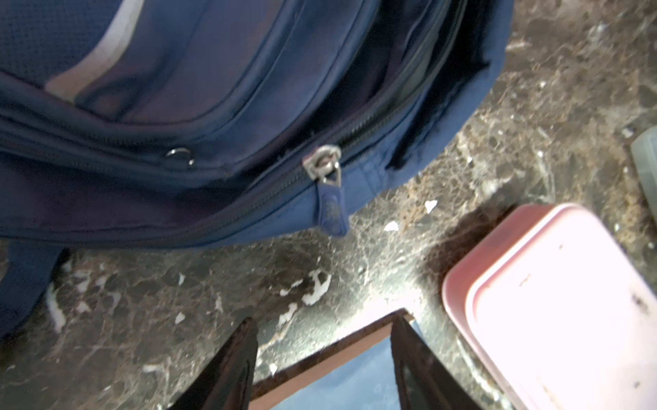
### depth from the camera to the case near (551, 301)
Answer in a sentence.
The case near (551, 301) lies at roughly 4.5in from the camera.

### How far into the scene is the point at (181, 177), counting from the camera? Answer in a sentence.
From where the picture was taken, the point at (181, 177) is about 3.8in away.

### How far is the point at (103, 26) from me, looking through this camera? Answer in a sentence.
The distance from the camera to the point at (103, 26) is 3.3in.

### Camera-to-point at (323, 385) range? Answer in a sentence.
The depth of the point at (323, 385) is 5.0in.

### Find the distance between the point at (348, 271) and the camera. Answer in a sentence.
The depth of the point at (348, 271) is 5.5in.

